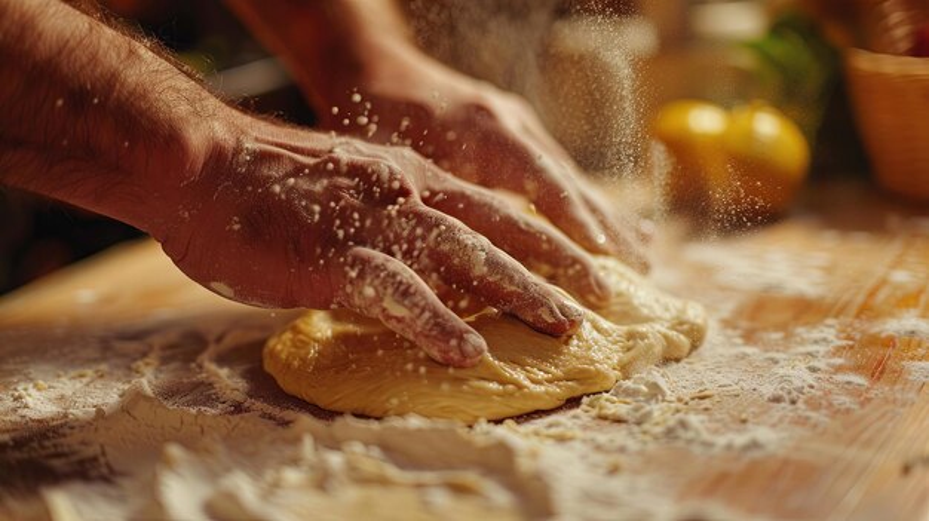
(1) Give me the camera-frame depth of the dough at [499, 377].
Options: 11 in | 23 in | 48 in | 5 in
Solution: 23 in
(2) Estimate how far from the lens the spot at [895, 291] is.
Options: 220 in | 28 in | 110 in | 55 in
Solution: 28 in
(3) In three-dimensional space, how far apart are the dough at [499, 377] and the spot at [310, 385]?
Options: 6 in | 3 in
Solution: 3 in
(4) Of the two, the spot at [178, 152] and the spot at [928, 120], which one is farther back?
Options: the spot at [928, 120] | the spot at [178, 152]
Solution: the spot at [928, 120]
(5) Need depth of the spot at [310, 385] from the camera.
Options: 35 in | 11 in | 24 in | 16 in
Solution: 24 in
